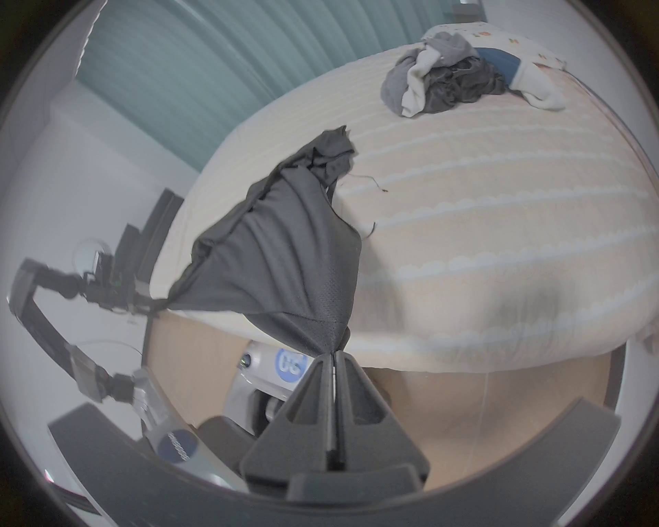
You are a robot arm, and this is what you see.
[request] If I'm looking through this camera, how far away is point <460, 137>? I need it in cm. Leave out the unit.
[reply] 21.4
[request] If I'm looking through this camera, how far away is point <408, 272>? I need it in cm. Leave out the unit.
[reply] 19.1
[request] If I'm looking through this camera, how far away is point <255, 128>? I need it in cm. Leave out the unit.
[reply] 79.4
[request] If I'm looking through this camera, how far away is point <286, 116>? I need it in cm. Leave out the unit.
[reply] 61.5
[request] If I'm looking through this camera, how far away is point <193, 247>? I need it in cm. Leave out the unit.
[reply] 43.5
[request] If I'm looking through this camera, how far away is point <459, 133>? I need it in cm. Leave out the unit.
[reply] 21.7
